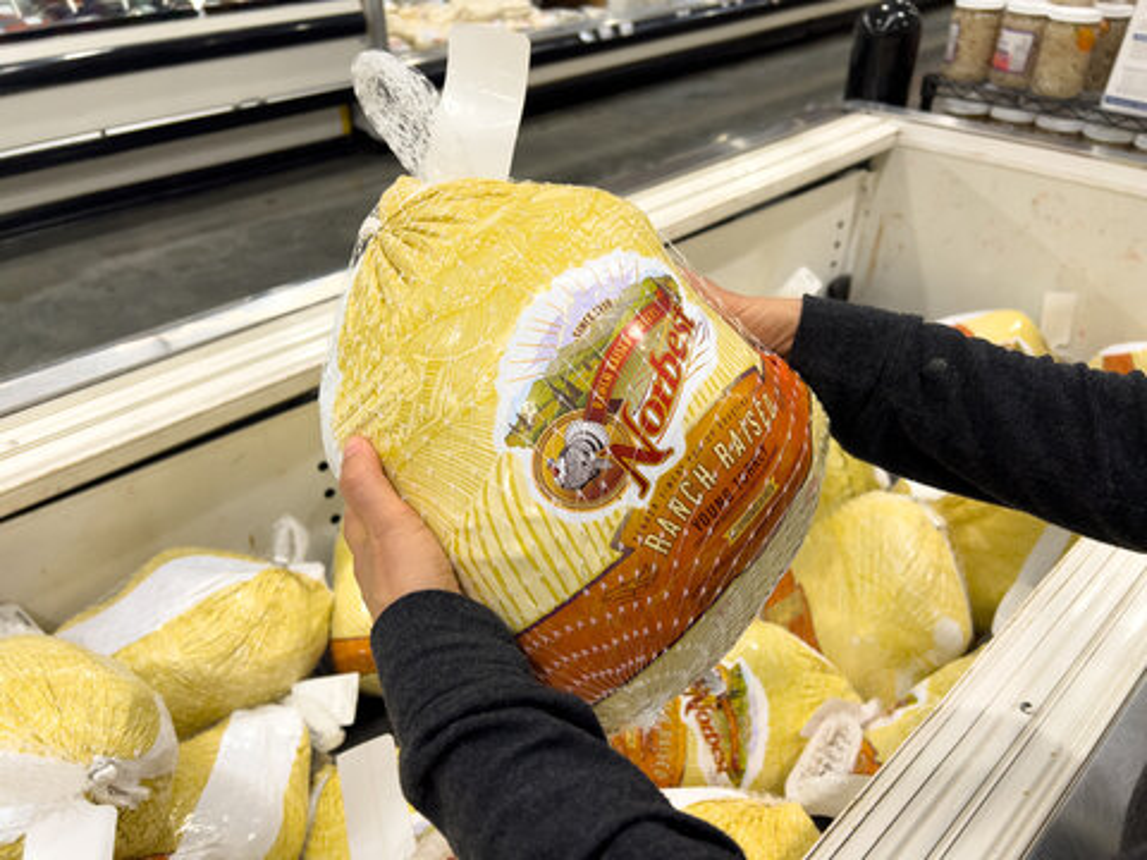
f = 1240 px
Prompt: What is the distance between the camera and the spot at pixel (80,562)? Answer in a sentence.
Response: I'd estimate 99.9 cm.

Prompt: What is the distance between the camera and the white plastic handle tag @ (479,103)? Answer in a sentence.
Response: I'd estimate 81.1 cm.

Prompt: What is the distance between the camera and the turkey in yellow packaging @ (574,428)? Answer in a sentence.
Response: I'd estimate 68.6 cm.

